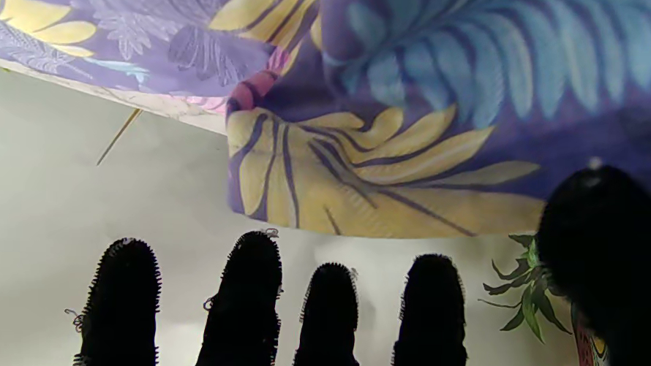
Estimate depth: pixel 44,244.
about 0.405 m

How far off is pixel 50,182 from whoever took this picture?
about 0.412 m

Who is nearer to the camera, pixel 499,326 or pixel 312,267?
pixel 312,267

how far between pixel 483,337 and pixel 138,235
about 0.785 m

Figure out whether pixel 483,337 or pixel 138,235 is nearer the camera.
pixel 138,235

What's the camera depth reading for pixel 158,245?
about 0.477 m

